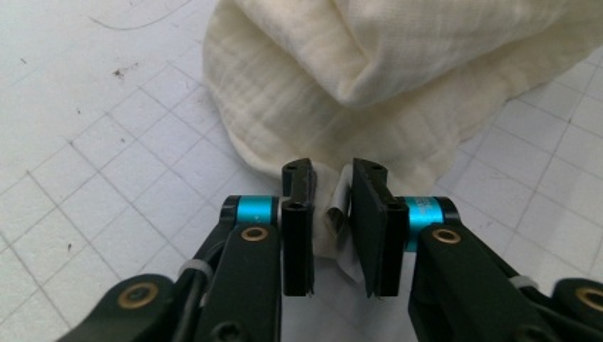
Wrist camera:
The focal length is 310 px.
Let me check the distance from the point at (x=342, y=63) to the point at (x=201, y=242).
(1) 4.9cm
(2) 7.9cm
2
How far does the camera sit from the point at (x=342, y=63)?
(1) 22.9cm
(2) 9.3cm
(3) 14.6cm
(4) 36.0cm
2
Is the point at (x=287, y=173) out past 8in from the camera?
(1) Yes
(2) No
2
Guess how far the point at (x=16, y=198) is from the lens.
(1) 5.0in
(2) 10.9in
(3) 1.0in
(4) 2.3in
1
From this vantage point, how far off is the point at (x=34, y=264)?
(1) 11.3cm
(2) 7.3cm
1
